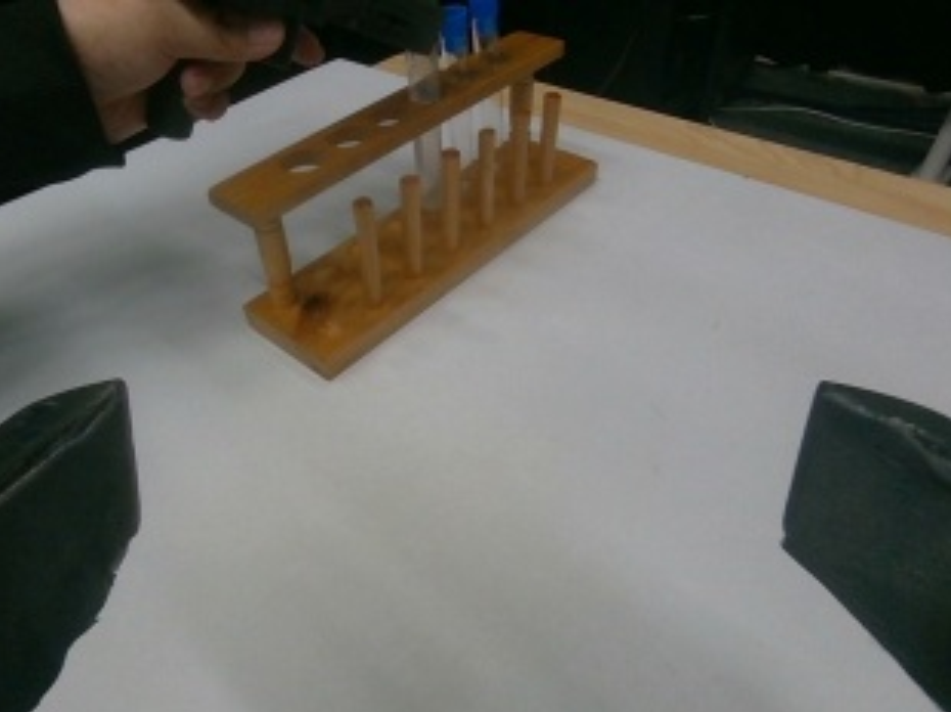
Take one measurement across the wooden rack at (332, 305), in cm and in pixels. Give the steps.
Real span ≈ 10.2 cm
Edge pixels: (368, 106), (456, 282)
Span in the image = √((456 − 368)² + (282 − 106)²) = 197 px
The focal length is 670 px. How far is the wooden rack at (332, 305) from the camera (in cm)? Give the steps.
Distance from the camera = focal length × real span / span in the image = 670 × 10.2 / 197 = 34.7 cm
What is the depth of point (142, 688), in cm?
22.8
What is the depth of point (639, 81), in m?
1.51
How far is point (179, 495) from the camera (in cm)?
28.7
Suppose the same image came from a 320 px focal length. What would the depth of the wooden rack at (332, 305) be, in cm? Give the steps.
Distance from the camera = focal length × real span / span in the image = 320 × 10.2 / 197 = 16.6 cm
